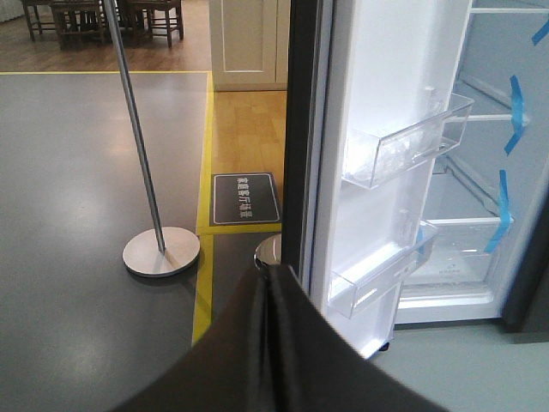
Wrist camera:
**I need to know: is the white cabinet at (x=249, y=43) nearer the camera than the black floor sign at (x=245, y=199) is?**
nope

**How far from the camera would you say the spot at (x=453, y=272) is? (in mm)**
1244 mm

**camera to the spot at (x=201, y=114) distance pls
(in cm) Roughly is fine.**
292 cm

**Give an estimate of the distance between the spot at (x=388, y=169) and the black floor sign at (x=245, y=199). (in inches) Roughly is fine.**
53 in

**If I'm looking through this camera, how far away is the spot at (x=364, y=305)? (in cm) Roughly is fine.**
80 cm

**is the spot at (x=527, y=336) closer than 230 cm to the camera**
yep

